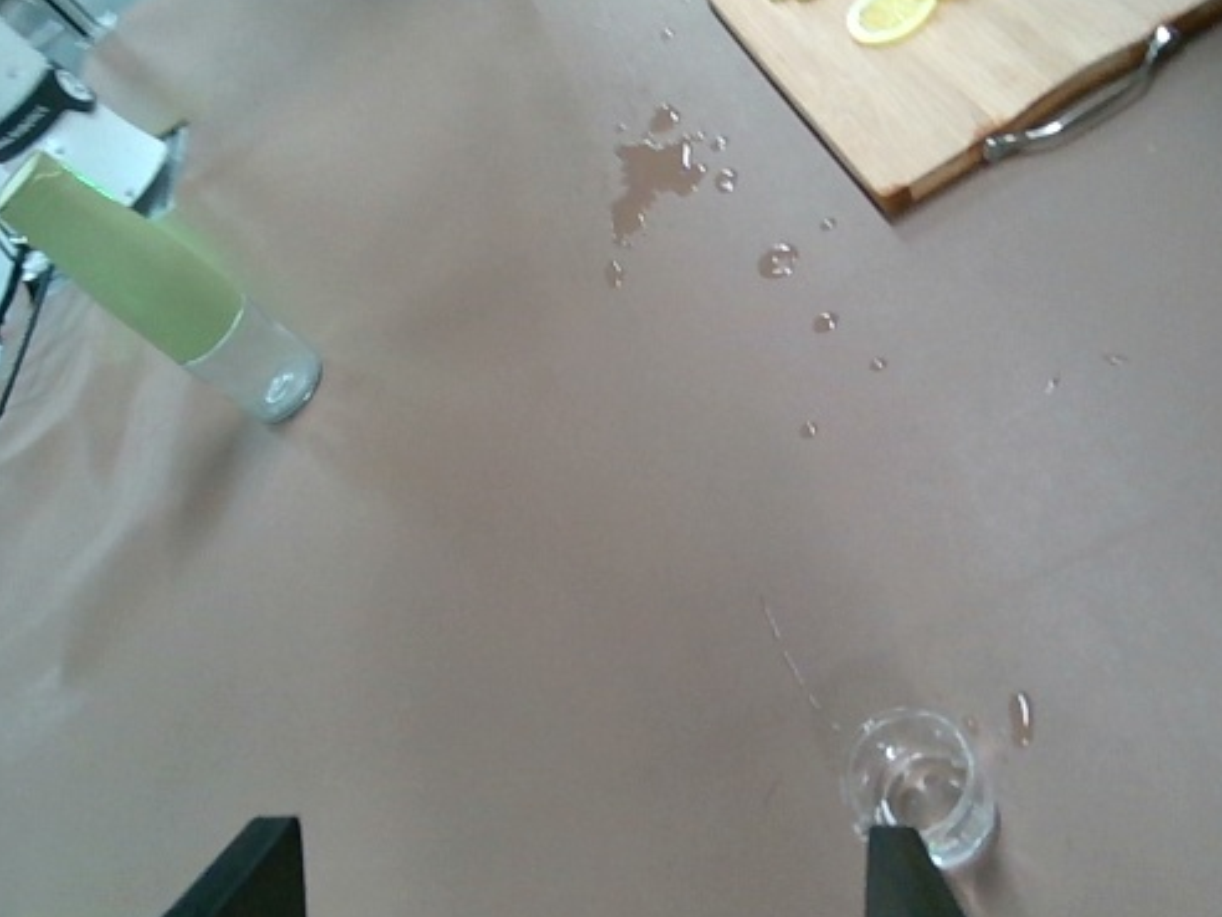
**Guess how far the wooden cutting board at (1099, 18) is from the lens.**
537 mm

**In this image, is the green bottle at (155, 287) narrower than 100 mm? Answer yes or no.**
Yes

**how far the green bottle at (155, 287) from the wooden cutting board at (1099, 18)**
612 mm

